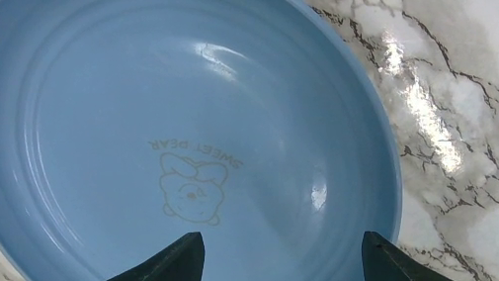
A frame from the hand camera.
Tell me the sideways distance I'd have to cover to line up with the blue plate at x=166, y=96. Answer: Left 0.052 meters
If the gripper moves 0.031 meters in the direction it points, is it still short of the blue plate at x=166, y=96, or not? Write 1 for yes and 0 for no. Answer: 1
